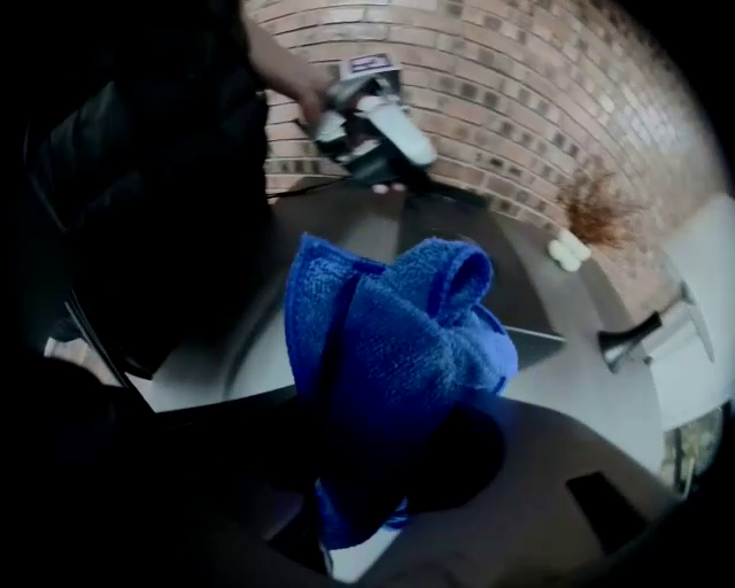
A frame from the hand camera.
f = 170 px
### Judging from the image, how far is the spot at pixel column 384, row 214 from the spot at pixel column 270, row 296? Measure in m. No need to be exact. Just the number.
0.25

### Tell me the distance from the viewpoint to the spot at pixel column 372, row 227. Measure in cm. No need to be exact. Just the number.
28

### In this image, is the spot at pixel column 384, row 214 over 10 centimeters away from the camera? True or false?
True.

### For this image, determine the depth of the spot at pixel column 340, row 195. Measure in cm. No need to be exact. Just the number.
36

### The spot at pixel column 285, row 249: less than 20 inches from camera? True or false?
True.

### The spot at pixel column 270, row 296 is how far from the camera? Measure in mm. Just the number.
185

